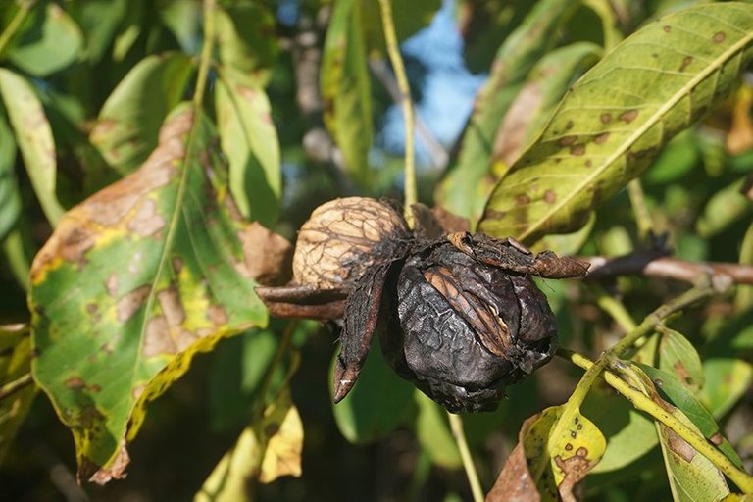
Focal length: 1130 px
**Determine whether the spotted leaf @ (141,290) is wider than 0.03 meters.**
Yes

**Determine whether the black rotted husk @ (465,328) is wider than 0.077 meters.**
No

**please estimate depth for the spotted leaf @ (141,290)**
0.295 meters

